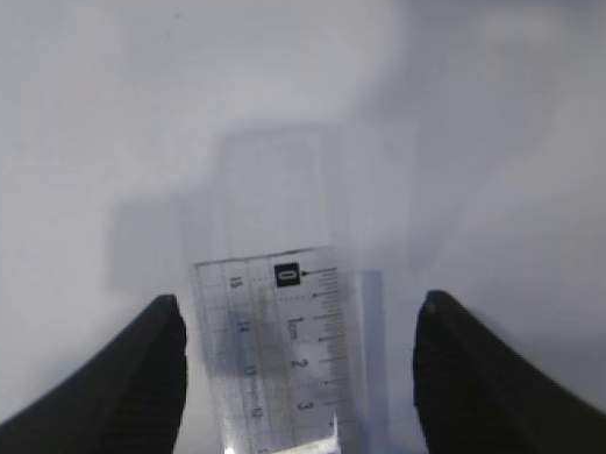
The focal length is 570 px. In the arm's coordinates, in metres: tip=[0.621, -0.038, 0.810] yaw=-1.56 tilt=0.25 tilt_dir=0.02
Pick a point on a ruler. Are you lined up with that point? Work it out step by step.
Ruler: at (277, 363)
Where the gripper would land: (296, 309)
Error right in the image: about -0.004 m
Error up in the image: about -0.013 m
Image right, in the arm's axes = (cos(yaw), sin(yaw)) = (cos(-1.56), sin(-1.56)) = (0.011, -1.000)
Image up, in the arm's axes = (-sin(yaw), cos(yaw)) = (1.000, 0.011)
Move = error right * image right + error up * image up = -0.004 * (0.011, -1.000) + (-0.013) * (1.000, 0.011) = (-0.013, 0.004) m
New position = tip + move = (0.621, -0.038) + (-0.013, 0.004) = (0.608, -0.034) m
Length of the move = sqrt((-0.013)^2 + 0.004^2) = 0.014 m
Lined up (within 0.02 m)? 0.014 < 0.02, so yes
